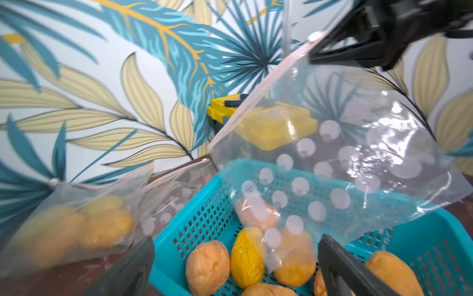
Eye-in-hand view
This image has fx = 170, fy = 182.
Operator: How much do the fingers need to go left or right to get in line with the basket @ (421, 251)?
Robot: Right by 10.3 in.
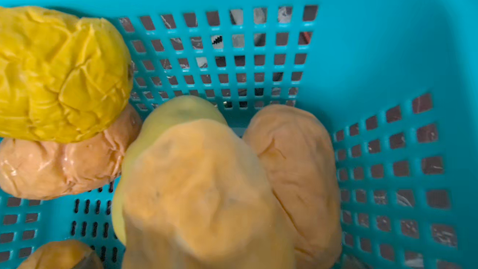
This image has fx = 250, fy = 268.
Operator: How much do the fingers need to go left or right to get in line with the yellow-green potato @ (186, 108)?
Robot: Left by 0.8 in.
